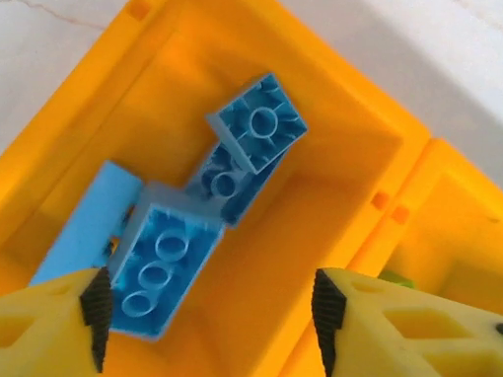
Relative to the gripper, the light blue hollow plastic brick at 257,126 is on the right.
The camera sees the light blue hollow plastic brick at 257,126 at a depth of 6.6 inches.
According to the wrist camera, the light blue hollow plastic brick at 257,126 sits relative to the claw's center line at 0.2 inches up.
